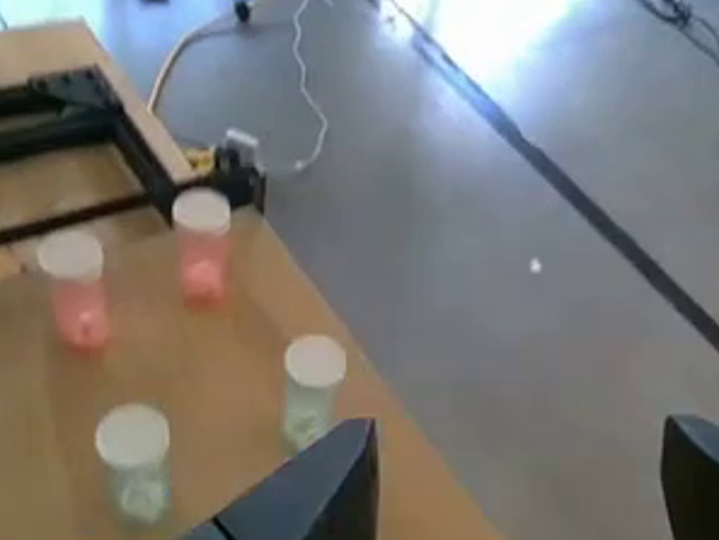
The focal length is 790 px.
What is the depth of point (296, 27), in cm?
241.1
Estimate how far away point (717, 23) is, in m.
3.116
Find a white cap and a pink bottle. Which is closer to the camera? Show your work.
White cap: at (134, 424), depth ≈ 30.0 cm
Pink bottle: at (68, 255), depth ≈ 34.5 cm
Depths: 30.0 < 34.5
Closer to the camera: white cap
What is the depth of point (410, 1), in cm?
266.0
